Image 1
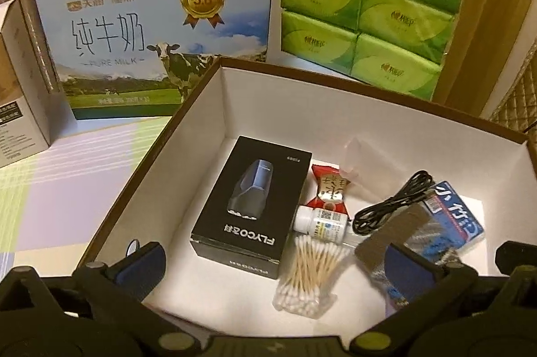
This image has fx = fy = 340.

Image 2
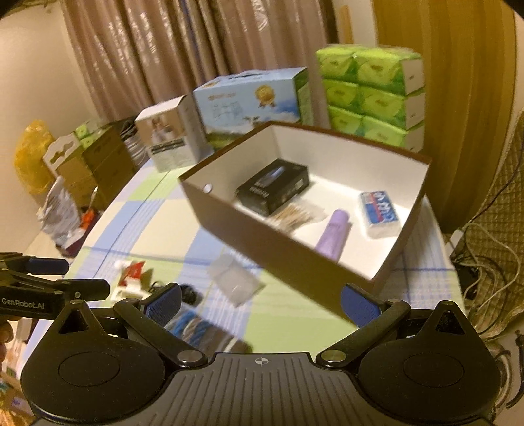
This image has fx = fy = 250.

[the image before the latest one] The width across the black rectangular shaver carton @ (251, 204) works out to 0.078 m.
